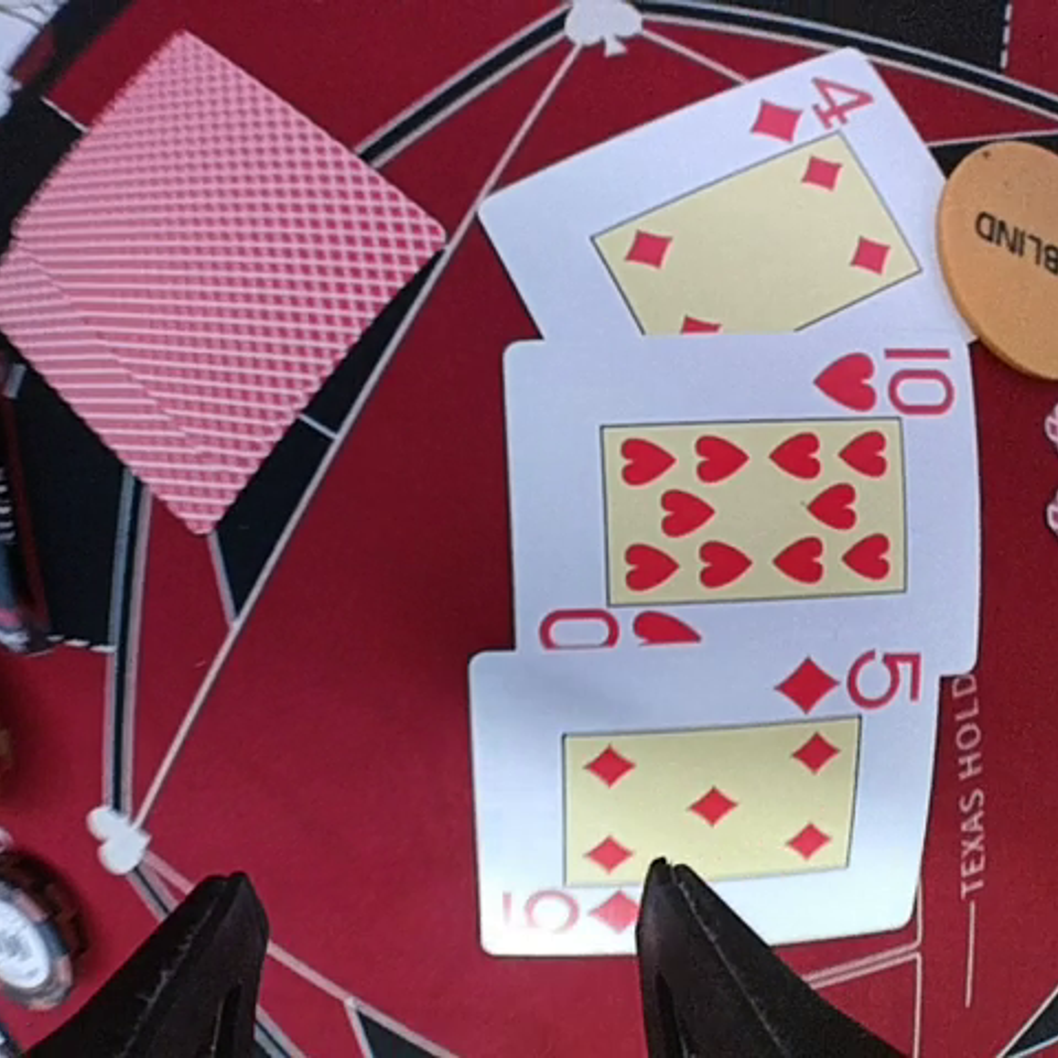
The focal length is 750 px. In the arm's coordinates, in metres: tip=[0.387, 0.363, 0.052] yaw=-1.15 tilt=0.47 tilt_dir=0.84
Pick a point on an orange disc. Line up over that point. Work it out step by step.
Orange disc: at (1032, 243)
Where the gripper would land: (488, 803)
Error right in the picture ~ 0.109 m
Error up in the picture ~ 0.104 m
Picture right, in the arm's axes = (cos(yaw), sin(yaw)) = (cos(-1.15), sin(-1.15)) = (0.408, -0.913)
Picture up, in the arm's axes = (-sin(yaw), cos(yaw)) = (0.913, 0.408)
Move = error right * picture right + error up * picture up = 0.109 * (0.408, -0.913) + 0.104 * (0.913, 0.408) = (0.139, -0.057) m
Goal = tip + move = (0.387, 0.363) + (0.139, -0.057) = (0.526, 0.306) m
Distance to move = sqrt(0.139**2 + (-0.057)**2) = 0.150 m
Lined up to begin with (within 0.02 m)? 0.150 >= 0.02, so no
